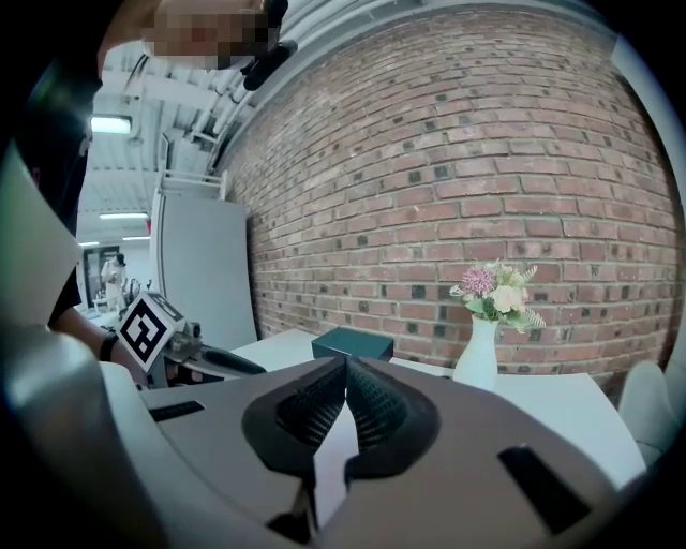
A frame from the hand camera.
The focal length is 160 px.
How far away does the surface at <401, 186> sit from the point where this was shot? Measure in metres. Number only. 0.472
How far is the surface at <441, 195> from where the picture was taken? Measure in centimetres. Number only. 40.8
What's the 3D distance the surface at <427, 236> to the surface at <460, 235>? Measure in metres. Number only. 0.096
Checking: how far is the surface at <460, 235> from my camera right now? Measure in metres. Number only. 0.394
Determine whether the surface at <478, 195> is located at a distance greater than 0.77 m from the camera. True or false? False
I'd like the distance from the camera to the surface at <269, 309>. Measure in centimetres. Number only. 99.8
